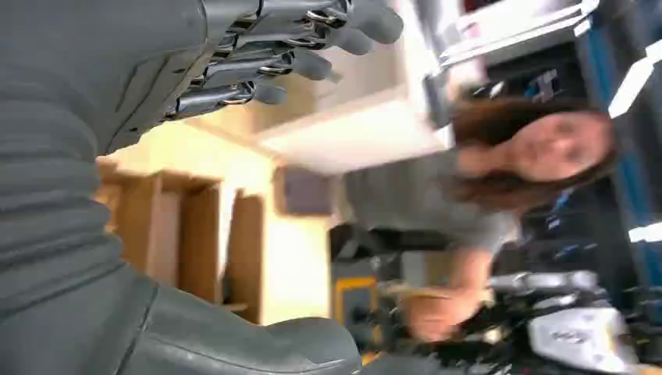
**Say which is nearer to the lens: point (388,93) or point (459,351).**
point (388,93)

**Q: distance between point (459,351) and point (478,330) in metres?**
around 0.15 metres

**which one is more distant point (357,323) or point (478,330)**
point (357,323)

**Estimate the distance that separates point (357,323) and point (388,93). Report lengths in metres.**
around 1.97 metres

